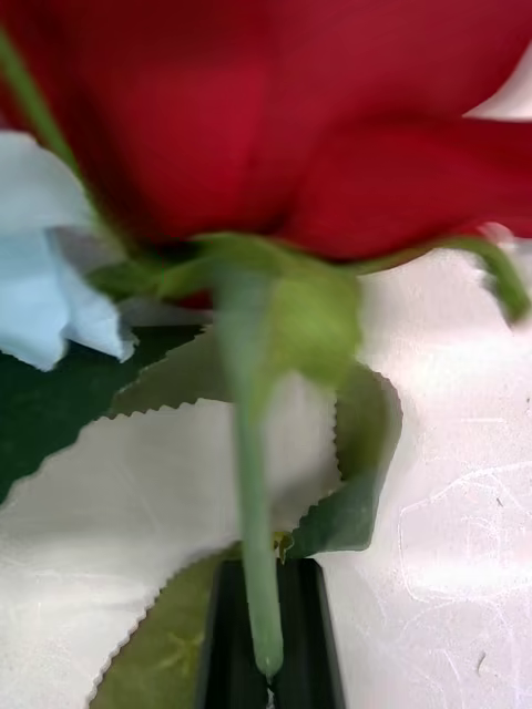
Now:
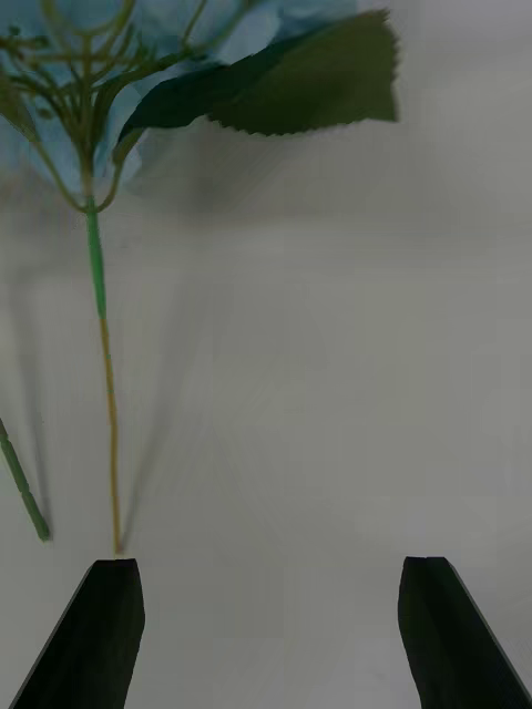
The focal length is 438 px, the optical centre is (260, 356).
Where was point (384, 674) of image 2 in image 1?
out of view
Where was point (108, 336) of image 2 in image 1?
out of view
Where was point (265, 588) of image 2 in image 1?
out of view
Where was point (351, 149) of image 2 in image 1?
[187, 443]
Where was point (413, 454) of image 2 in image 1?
out of view
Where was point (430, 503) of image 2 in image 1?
out of view
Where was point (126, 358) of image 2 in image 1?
out of view
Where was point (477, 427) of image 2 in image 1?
out of view
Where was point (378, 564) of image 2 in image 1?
out of view
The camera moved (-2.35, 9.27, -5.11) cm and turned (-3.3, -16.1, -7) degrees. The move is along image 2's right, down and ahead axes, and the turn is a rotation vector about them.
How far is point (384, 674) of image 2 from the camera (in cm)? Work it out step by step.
Match in image 1: out of view, so can't triangulate
Depth ~ 19.0 cm
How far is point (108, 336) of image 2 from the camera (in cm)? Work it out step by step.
Match in image 1: out of view, so can't triangulate
Depth ~ 21.4 cm
